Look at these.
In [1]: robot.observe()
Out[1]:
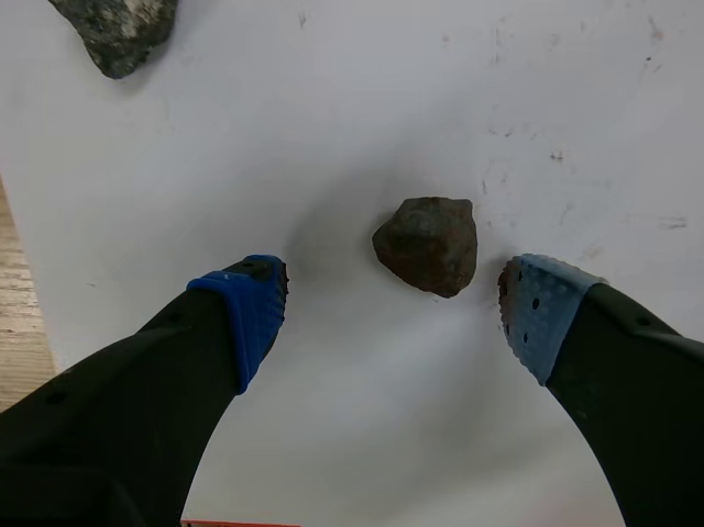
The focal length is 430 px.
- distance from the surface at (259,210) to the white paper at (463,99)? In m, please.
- 0.057 m
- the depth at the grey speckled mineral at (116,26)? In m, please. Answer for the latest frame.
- 0.083 m
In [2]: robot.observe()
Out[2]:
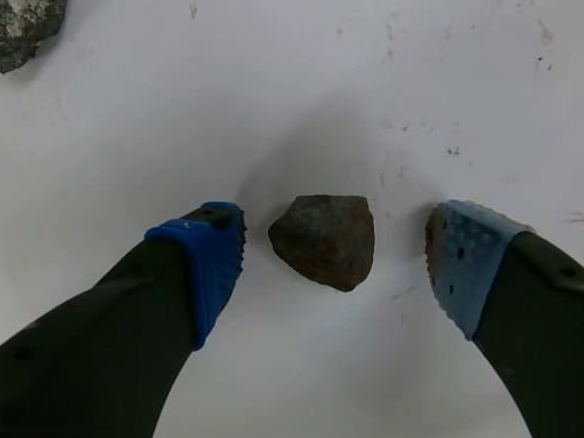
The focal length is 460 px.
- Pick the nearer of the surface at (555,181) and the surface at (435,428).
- the surface at (555,181)
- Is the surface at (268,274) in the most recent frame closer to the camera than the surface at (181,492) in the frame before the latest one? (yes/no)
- no
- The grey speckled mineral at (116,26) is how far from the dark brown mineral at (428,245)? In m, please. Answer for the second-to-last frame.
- 0.077 m
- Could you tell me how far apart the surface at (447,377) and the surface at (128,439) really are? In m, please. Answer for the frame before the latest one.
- 0.092 m
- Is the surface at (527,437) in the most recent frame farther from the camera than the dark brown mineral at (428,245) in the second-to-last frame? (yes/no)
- yes
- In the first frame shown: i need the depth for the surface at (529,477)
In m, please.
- 0.151 m
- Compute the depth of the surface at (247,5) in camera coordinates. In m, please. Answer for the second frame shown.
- 0.099 m
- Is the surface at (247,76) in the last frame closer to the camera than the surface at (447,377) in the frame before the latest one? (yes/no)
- yes
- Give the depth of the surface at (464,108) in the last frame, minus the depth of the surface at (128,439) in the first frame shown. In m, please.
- 0.035 m
